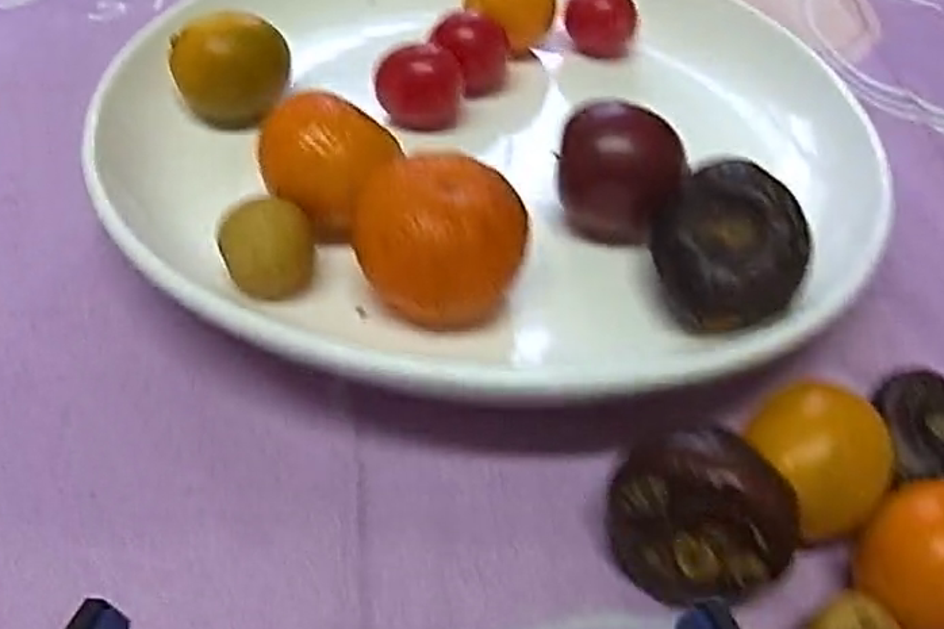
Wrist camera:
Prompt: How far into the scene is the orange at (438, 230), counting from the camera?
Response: 0.195 meters

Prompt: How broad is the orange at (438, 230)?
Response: 0.042 meters

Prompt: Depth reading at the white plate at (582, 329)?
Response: 0.217 meters

